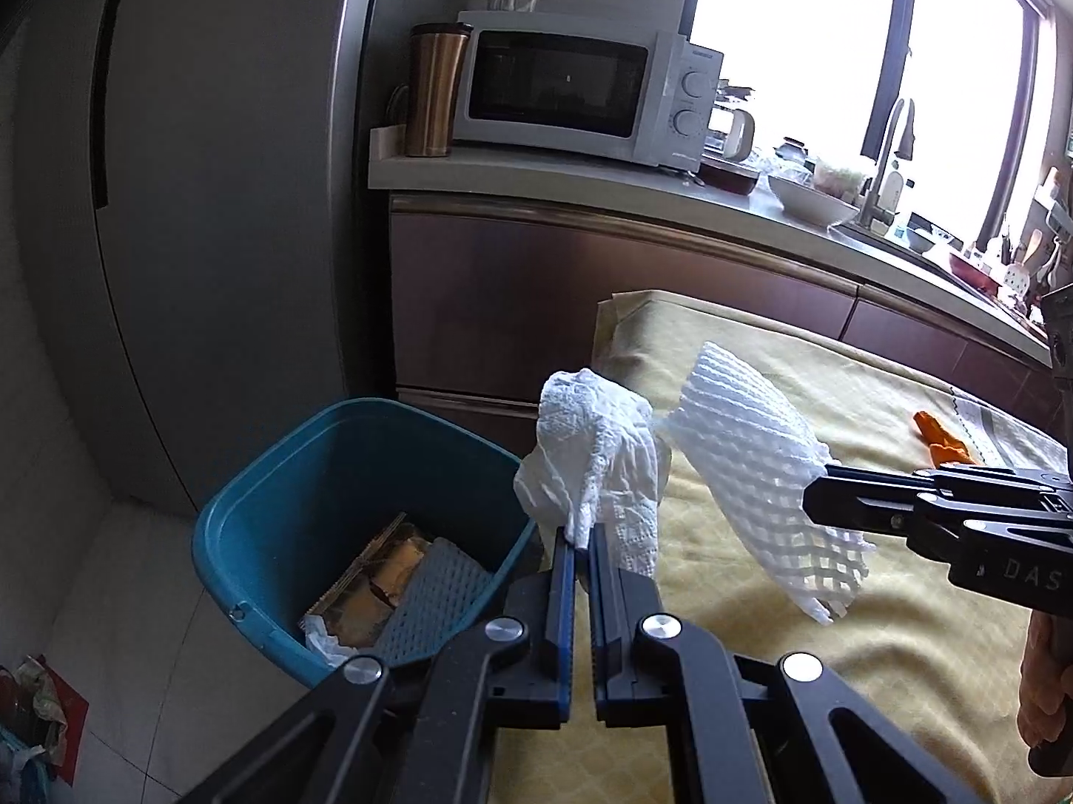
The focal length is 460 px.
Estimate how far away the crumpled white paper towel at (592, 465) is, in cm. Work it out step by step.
Actual size ≈ 4.2 cm
Endpoints: (532, 451), (662, 483)
Size in pixels = sqrt((662 - 532)^2 + (483 - 451)^2) = 134 px
Distance = focal length * actual size / size in pixels = 460 * 4.2 / 134 = 14.4 cm
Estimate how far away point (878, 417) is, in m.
0.342
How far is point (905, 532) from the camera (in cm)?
12.8
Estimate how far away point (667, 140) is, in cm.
66.1
